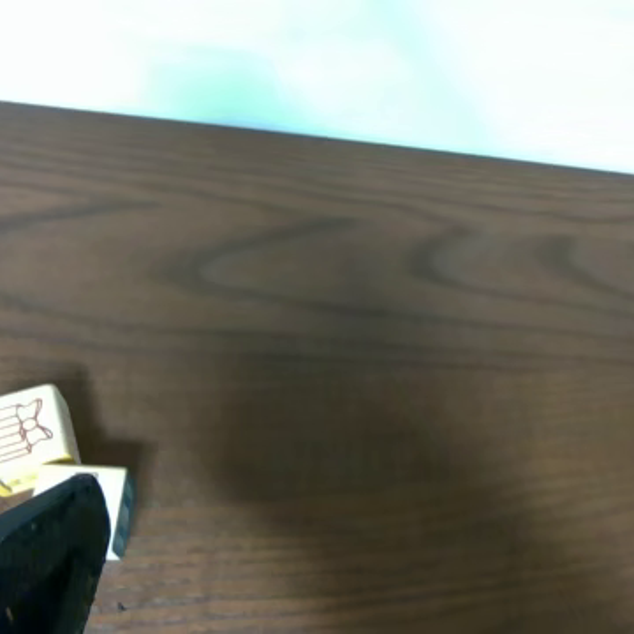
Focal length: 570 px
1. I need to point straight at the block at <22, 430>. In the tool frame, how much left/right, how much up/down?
0.135 meters left, 0.058 meters down
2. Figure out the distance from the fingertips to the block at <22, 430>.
0.180 meters
